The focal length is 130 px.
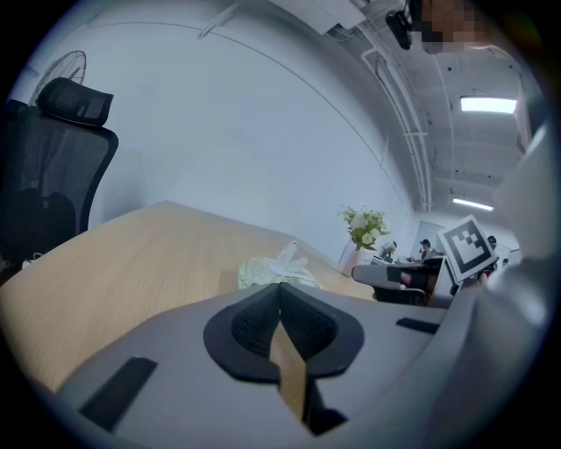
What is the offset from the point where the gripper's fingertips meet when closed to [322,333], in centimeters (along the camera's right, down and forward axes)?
(1.7, 1.1, -5.0)

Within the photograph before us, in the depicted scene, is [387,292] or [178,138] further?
[178,138]

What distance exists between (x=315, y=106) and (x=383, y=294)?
1.394 m

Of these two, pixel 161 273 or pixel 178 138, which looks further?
pixel 178 138

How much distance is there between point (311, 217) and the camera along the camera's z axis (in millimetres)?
1164

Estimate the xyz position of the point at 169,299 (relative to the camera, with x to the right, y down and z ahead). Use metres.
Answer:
(-0.152, 0.109, 0.136)

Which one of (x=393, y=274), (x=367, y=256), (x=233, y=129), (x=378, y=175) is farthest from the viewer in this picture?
(x=378, y=175)

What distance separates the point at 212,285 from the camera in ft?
0.684

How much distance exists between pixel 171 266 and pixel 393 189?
293.5cm

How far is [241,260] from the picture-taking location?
0.350 m

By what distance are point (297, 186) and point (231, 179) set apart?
506 mm

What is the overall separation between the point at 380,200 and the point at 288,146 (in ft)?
5.707

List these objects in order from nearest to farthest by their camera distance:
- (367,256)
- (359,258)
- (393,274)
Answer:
1. (393,274)
2. (359,258)
3. (367,256)

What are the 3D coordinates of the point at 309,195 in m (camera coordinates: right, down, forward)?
(0.264, -0.226, 1.104)

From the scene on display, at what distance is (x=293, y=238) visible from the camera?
0.968m

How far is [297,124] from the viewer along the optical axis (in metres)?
0.913

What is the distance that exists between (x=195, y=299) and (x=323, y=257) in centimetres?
68.4

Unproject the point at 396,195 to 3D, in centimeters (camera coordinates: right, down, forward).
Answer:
(229.7, -51.4, 205.5)

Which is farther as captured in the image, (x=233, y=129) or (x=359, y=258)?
(x=233, y=129)

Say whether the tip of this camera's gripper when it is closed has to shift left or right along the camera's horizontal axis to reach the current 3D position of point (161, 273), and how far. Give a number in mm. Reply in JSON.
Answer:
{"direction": "left", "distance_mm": 208}

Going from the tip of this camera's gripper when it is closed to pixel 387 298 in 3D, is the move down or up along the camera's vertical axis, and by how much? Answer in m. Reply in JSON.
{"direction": "down", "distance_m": 0.048}

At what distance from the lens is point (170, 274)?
182mm

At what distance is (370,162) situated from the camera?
4.737 ft

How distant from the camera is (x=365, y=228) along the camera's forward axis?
17.66 inches

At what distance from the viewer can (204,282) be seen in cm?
20.6

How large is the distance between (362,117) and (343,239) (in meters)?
1.573

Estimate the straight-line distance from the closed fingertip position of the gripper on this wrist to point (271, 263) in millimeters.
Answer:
131
